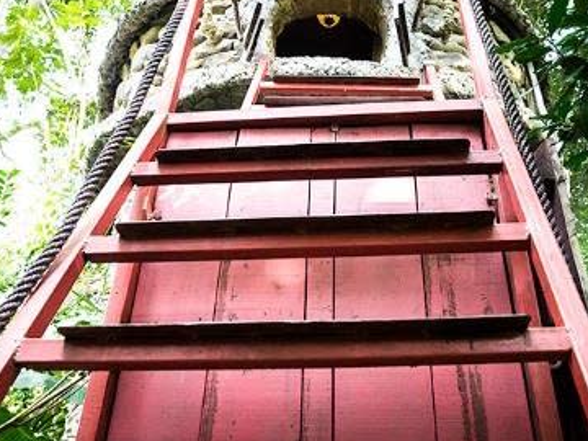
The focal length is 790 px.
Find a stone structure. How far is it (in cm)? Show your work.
Location: (338, 0)
Edges: (126, 13), (528, 33)
Size in pixels = √((528 - 126)² + (33 - 13)²) = 402 px
Actual size ≈ 190.6 cm
Distance from the camera = focal length · actual size / size in pixels = 790 · 190.6 / 402 = 374.6 cm
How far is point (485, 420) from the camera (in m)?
1.501
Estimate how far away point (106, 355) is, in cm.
118.3
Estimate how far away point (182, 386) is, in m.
1.579
